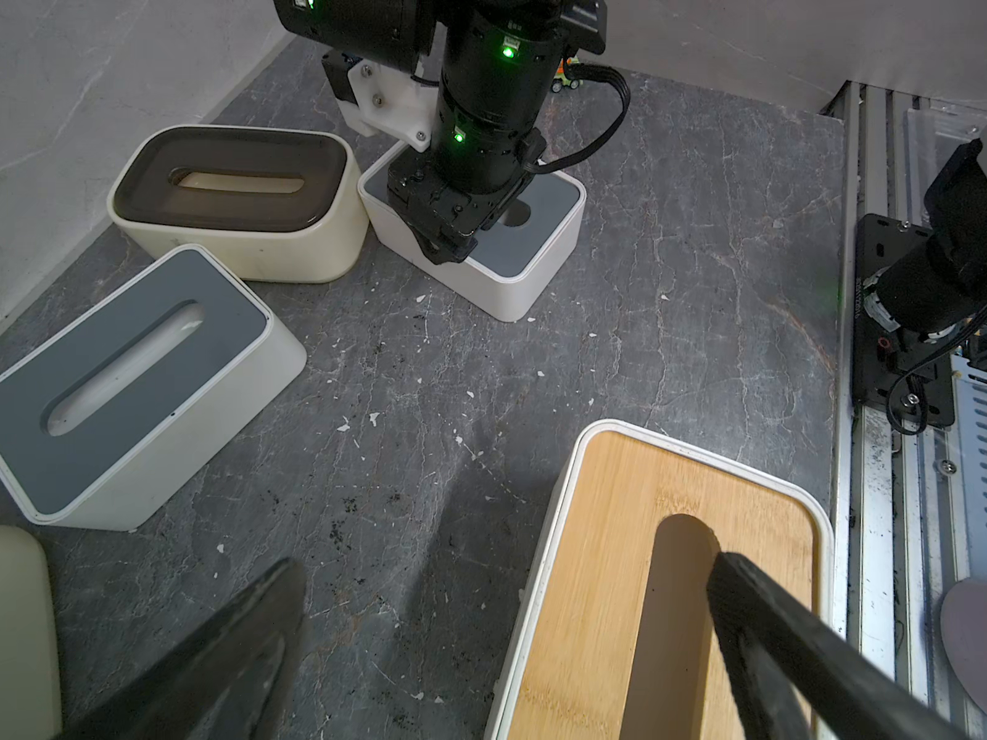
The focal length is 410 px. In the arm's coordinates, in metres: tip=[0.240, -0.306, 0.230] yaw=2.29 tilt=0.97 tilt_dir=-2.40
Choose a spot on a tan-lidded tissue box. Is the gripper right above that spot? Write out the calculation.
Tan-lidded tissue box: pixel (610, 577)
Going straight down, the gripper lands at: (519, 592)
Error right in the picture ≈ 0.042 m
Error up in the picture ≈ 0.006 m
Picture right, in the arm's axes = (cos(yaw), sin(yaw)) = (cos(2.29), sin(2.29)) = (-0.659, 0.752)
Picture up, in the arm's axes = (-sin(yaw), cos(yaw)) = (-0.752, -0.659)
Move = error right × picture right + error up × picture up = 0.042 × (-0.659, 0.752) + 0.006 × (-0.752, -0.659) = (-0.032, 0.028) m
New position = tip + move = (0.240, -0.306) + (-0.032, 0.028) = (0.208, -0.278) m
Length of the move = √((-0.032)² + 0.028²) = 0.043 m
Lined up (within 0.02 m)? 0.043 ≥ 0.02, so no
